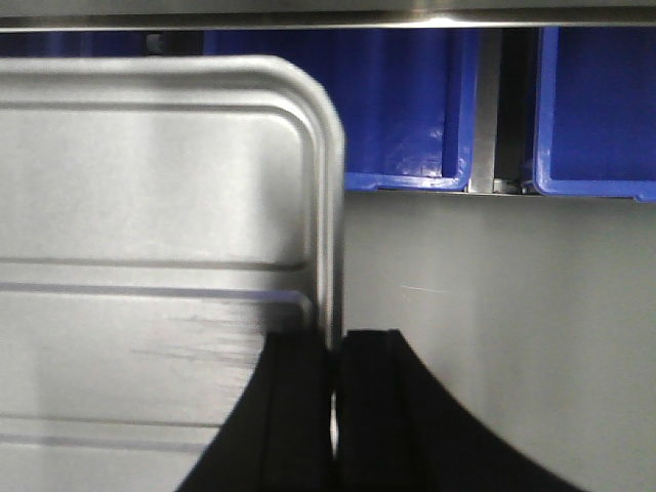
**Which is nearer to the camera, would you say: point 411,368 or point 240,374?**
point 411,368

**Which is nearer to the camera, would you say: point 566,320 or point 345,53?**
point 345,53

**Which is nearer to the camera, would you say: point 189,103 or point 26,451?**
point 189,103

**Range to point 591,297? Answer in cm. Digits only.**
91.9

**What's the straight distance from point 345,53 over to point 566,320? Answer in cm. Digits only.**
61.1

